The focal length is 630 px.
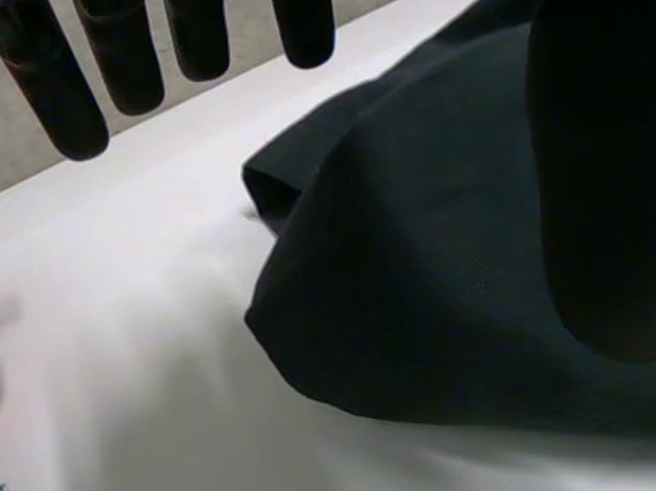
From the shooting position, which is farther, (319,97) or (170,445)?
(319,97)

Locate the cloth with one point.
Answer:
[435, 284]

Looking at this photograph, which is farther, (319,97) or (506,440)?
(319,97)

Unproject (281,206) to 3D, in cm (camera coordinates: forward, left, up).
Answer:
(30.5, 2.3, 1.9)

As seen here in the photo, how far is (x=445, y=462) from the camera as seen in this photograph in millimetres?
161

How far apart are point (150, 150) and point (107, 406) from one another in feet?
1.03

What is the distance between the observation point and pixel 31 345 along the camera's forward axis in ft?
0.89

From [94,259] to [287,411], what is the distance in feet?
0.61

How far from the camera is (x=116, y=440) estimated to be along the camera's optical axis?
20.0 centimetres

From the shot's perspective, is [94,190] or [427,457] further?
[94,190]

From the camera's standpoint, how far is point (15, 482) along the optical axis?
0.20 metres

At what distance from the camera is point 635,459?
0.15 metres

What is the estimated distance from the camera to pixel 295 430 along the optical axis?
0.605ft

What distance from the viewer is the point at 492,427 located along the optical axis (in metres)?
0.17

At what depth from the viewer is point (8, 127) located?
548 millimetres

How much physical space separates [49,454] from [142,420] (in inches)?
1.29

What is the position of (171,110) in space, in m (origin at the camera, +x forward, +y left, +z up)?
(0.594, 0.148, 0.128)

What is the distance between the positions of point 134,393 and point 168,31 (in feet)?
1.47
